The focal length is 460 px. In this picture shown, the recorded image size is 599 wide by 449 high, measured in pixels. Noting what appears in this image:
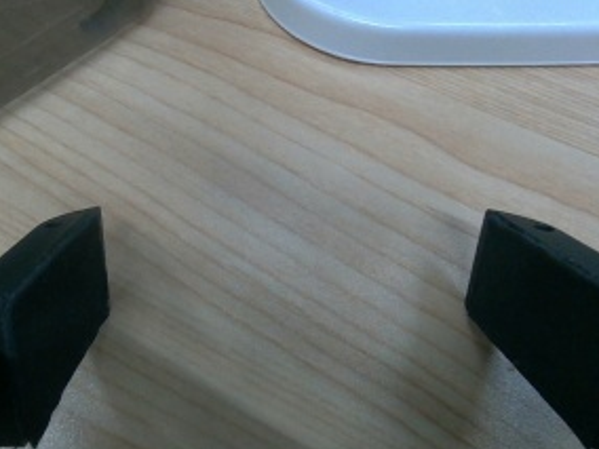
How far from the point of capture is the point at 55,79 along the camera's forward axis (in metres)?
0.123

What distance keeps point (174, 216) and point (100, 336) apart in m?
0.032

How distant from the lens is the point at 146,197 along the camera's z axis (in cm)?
10.9

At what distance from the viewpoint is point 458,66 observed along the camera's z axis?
0.458 feet

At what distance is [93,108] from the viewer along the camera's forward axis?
0.120m

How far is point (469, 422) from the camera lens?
0.312 ft

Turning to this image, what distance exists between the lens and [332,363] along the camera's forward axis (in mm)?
97

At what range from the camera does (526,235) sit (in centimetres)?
8.1

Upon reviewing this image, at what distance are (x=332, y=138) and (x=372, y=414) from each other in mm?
68

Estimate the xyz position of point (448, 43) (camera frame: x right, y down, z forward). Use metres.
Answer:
(0.041, -0.051, 0.135)

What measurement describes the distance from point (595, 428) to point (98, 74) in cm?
13.4

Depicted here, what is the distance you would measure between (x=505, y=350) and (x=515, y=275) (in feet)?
0.049

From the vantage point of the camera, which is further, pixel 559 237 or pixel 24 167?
pixel 24 167

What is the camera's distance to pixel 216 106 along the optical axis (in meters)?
0.124

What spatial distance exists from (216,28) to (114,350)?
0.099m

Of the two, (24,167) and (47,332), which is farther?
(24,167)

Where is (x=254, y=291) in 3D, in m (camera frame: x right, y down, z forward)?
(-0.010, 0.015, 0.102)

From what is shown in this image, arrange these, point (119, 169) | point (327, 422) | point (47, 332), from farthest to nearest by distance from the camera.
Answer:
point (119, 169), point (327, 422), point (47, 332)

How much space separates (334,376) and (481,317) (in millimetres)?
33

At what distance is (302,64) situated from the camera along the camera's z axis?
0.440ft

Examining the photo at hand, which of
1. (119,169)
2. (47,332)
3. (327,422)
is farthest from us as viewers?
(119,169)

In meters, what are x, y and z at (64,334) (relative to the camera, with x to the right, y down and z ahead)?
(-0.038, 0.018, 0.070)

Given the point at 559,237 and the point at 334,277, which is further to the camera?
the point at 334,277
